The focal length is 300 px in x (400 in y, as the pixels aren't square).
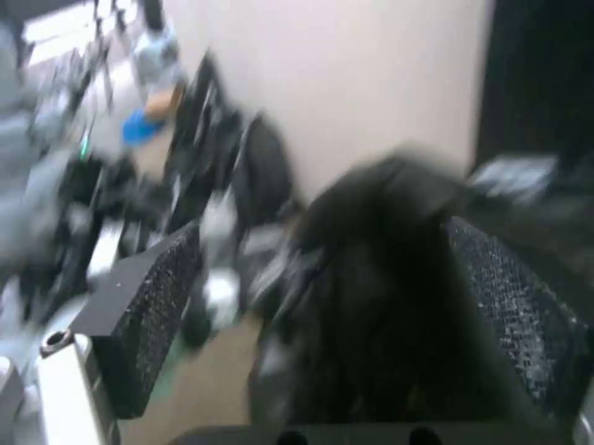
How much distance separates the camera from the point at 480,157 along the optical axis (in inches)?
14.46
